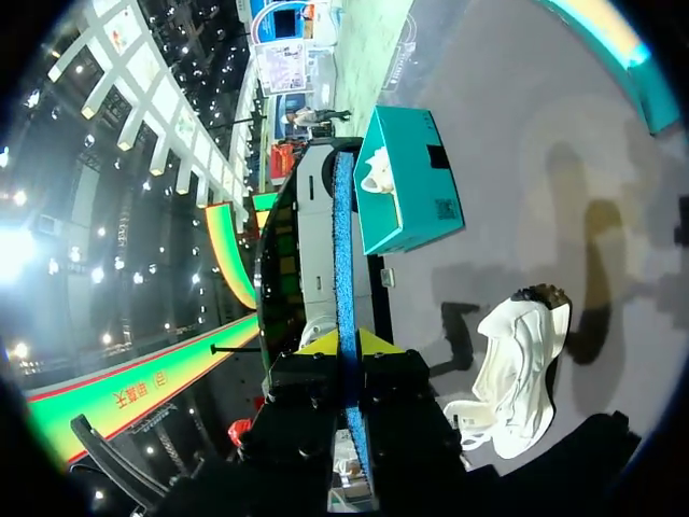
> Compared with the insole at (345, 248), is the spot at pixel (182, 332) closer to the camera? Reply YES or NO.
NO
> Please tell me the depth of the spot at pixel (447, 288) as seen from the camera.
0.51 metres
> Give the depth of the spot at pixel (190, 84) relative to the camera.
4.71 metres
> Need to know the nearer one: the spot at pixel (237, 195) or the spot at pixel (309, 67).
the spot at pixel (309, 67)
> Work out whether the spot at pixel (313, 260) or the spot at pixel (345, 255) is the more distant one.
the spot at pixel (313, 260)
